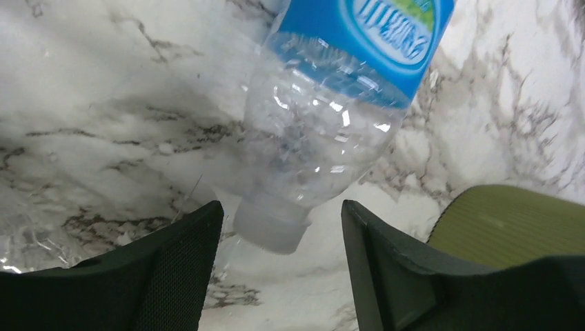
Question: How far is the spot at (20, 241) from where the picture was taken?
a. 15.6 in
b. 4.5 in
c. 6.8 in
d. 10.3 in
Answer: b

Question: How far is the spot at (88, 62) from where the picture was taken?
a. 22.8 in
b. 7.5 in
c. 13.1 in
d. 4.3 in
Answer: d

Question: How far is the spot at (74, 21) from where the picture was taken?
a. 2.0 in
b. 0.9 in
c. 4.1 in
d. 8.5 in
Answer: c

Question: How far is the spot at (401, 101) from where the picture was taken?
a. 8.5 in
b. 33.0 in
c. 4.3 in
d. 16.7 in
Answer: c

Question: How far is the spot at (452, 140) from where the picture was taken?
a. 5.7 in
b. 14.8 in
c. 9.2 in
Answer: c

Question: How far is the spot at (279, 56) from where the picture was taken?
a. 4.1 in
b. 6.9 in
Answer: a

